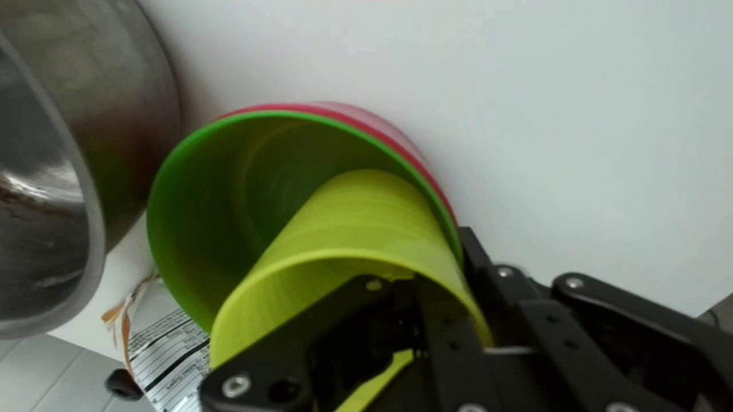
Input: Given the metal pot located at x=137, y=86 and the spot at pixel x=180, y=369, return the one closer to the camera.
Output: metal pot located at x=137, y=86
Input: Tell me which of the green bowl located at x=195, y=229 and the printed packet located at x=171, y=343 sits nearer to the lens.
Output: green bowl
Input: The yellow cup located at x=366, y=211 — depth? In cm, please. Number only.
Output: 13.1
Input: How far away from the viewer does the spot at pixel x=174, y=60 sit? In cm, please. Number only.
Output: 17.5
